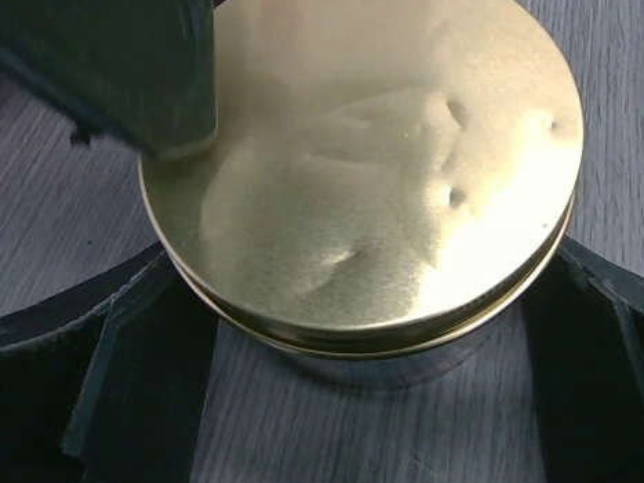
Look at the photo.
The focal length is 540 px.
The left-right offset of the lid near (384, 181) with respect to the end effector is 0.1 inches right.
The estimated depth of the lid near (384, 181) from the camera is 3.6 inches.
